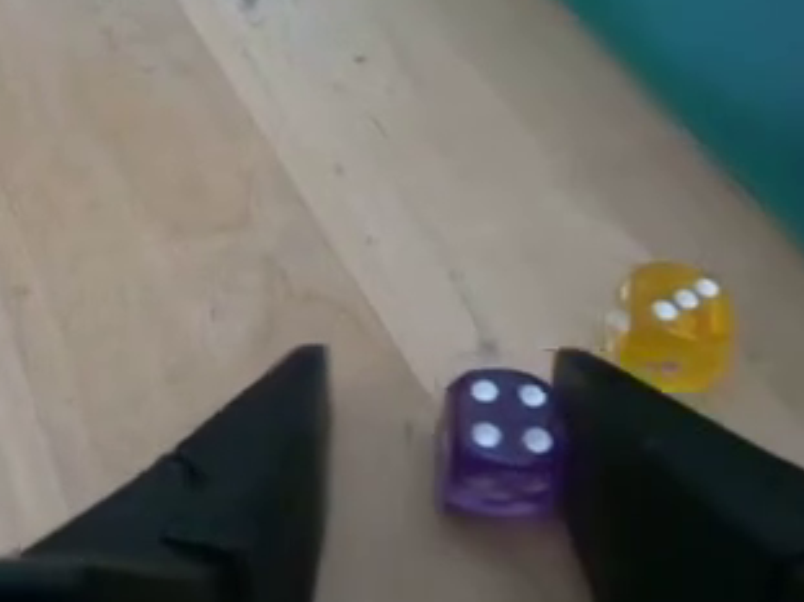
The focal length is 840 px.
1. How much jaw opening does the tiny purple die at (x=497, y=422) require, in cm? Format: JSON
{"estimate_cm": 1.3}
